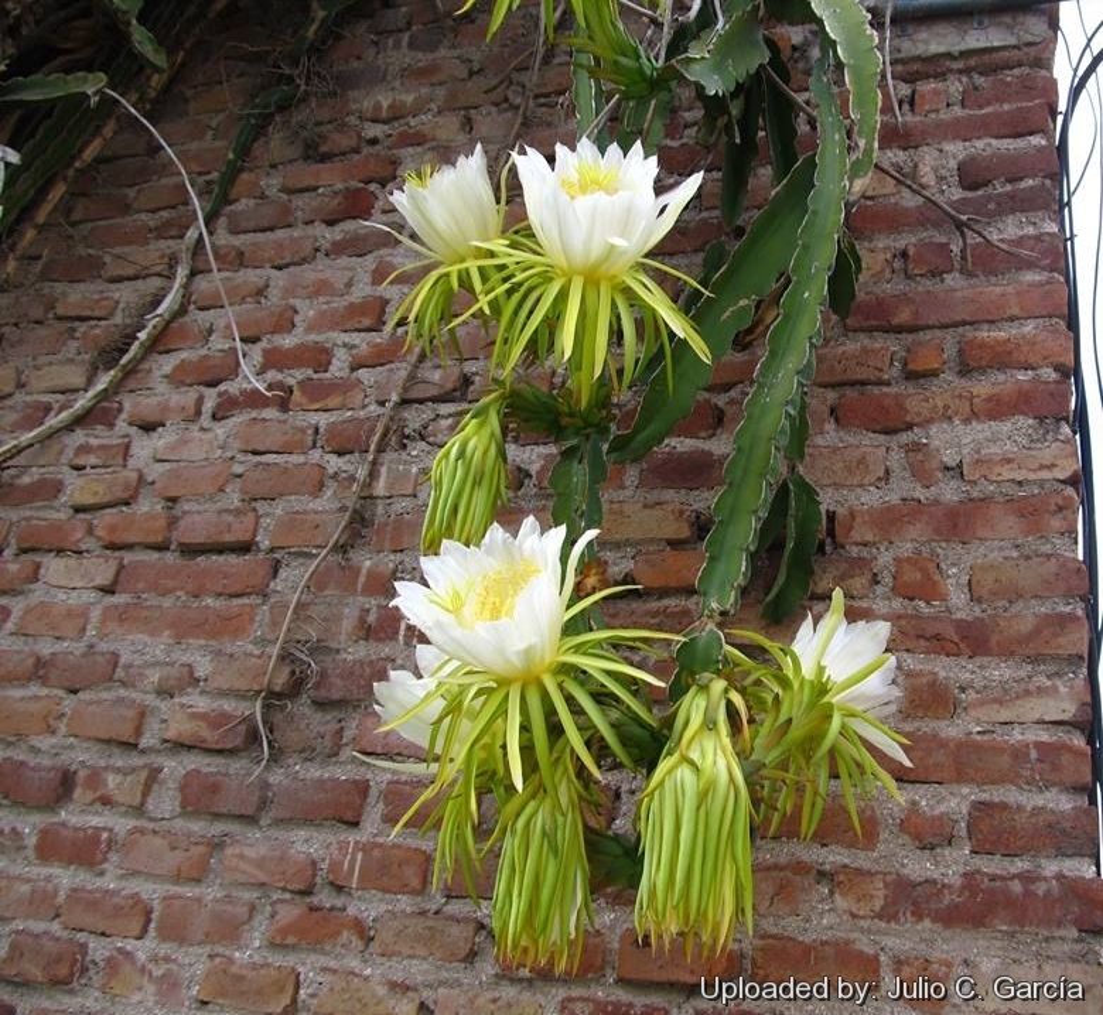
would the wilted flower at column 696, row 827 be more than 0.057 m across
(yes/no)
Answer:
yes
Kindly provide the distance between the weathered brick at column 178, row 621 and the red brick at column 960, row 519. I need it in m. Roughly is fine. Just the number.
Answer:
1.0
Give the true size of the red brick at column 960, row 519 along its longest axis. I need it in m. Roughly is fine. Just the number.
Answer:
0.3
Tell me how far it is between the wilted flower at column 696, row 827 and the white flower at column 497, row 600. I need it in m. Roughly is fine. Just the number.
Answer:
0.3
